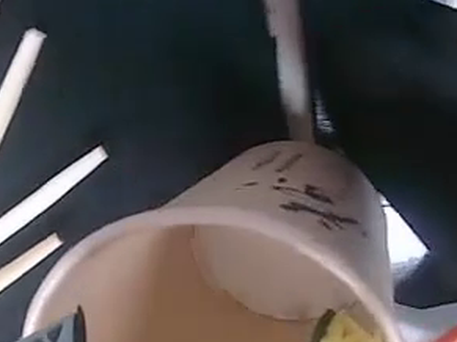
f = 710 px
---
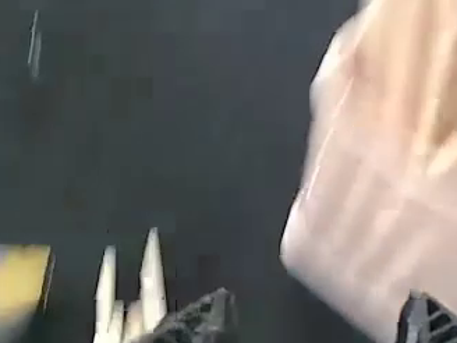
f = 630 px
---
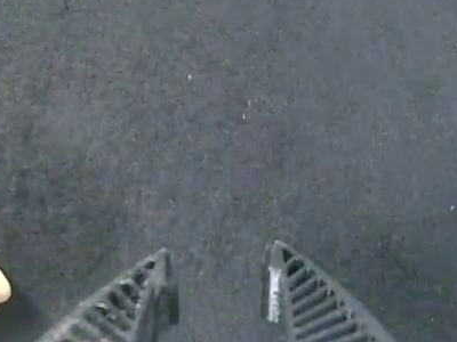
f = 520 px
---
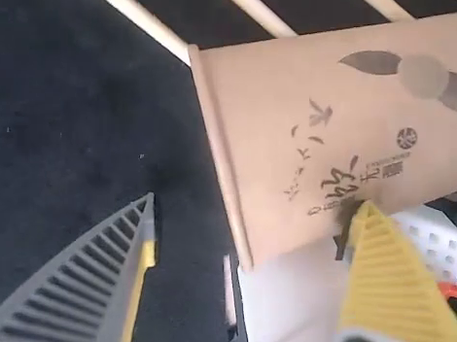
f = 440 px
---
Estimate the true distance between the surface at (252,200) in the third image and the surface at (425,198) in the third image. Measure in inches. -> 2.7 inches.
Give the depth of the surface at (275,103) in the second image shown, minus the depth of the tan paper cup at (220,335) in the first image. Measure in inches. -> 5.4 inches.
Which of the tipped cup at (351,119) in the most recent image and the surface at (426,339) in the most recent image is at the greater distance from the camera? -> The tipped cup at (351,119) in the most recent image.
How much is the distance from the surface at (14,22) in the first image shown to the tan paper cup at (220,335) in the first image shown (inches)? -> 4.2 inches.
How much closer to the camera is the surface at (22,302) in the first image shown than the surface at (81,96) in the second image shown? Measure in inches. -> 5.1 inches.
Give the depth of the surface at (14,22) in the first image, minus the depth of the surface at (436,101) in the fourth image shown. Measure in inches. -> 1.5 inches.
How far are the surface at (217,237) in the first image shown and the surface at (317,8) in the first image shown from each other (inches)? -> 2.9 inches.
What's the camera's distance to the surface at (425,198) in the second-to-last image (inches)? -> 8.3 inches.
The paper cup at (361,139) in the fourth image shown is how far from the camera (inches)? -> 5.8 inches.
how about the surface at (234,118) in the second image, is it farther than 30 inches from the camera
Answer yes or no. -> No.
